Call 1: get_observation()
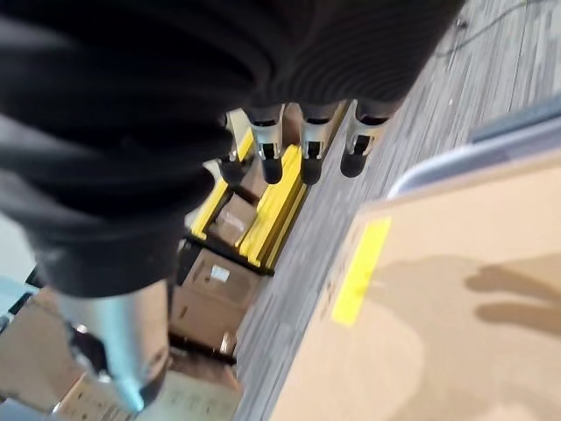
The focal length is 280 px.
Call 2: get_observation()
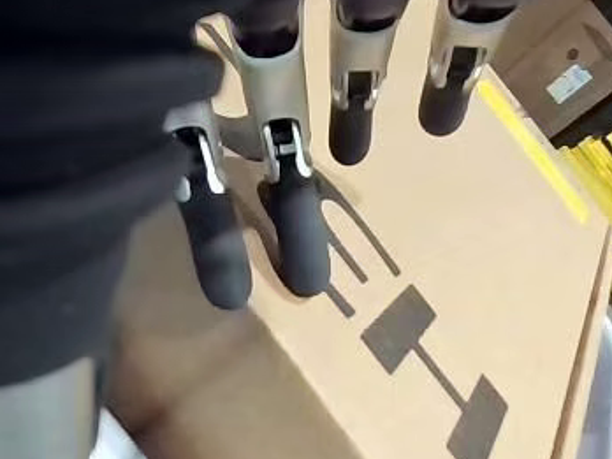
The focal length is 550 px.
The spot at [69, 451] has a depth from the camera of 2.5 in.
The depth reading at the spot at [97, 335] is 2.4 in.
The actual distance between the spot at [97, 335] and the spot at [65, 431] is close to 0.5 in.
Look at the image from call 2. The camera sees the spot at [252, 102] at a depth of 5.6 in.
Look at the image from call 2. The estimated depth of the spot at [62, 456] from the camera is 2.5 in.
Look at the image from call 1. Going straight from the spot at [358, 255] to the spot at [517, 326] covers 5.9 in.
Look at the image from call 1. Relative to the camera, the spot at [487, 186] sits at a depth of 8.0 in.
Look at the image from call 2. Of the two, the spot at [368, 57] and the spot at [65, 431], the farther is the spot at [368, 57].
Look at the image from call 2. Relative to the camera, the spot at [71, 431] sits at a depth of 2.5 in.
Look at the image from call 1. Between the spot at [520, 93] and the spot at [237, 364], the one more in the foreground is the spot at [520, 93].
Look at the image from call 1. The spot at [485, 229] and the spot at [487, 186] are 1.5 in apart.
